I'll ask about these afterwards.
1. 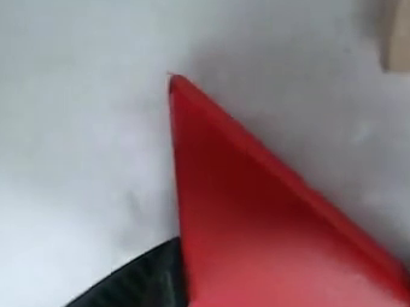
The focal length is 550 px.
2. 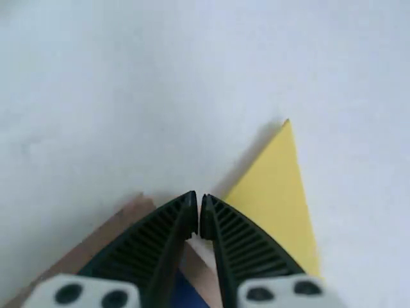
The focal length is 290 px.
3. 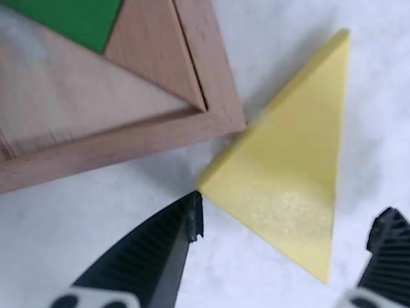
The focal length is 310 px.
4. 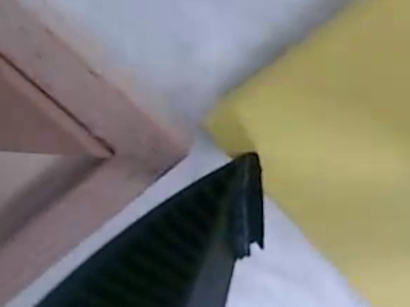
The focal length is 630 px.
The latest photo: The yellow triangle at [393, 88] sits 11.8 centimetres from the camera.
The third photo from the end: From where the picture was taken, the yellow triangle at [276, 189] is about 16.4 centimetres away.
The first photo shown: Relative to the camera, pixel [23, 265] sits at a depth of 13.8 centimetres.
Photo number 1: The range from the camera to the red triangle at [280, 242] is 12.1 centimetres.
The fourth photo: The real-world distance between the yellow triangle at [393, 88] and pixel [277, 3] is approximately 2.8 centimetres.
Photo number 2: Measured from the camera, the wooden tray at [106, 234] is 13.9 centimetres away.
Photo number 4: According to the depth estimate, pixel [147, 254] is 10.3 centimetres from the camera.
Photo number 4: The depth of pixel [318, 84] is 11.8 centimetres.
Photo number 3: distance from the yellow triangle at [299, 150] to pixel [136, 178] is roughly 6.5 centimetres
